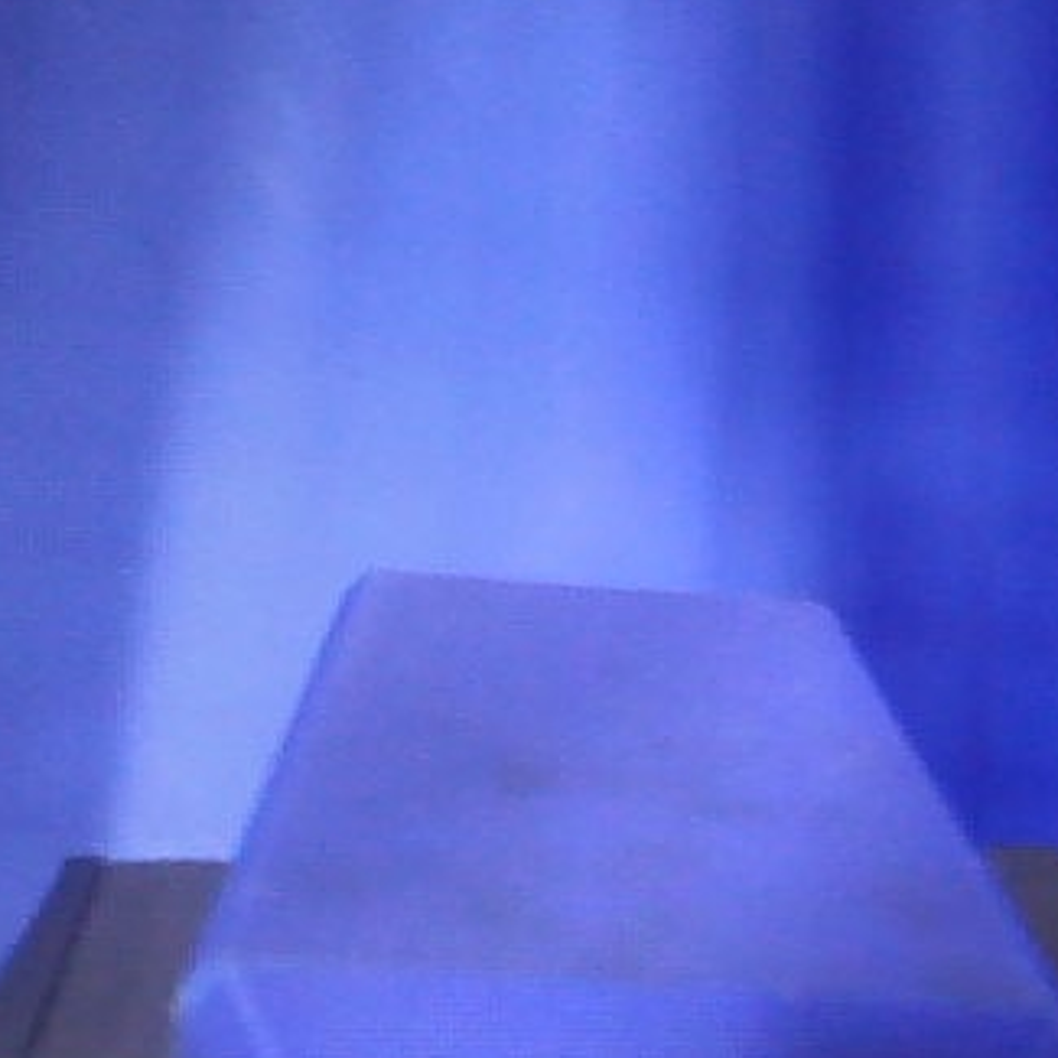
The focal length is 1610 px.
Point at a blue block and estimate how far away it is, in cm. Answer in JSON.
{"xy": [620, 1017], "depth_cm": 7.1}
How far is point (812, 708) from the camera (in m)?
0.10
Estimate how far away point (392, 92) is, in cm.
39.2
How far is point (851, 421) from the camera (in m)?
0.38
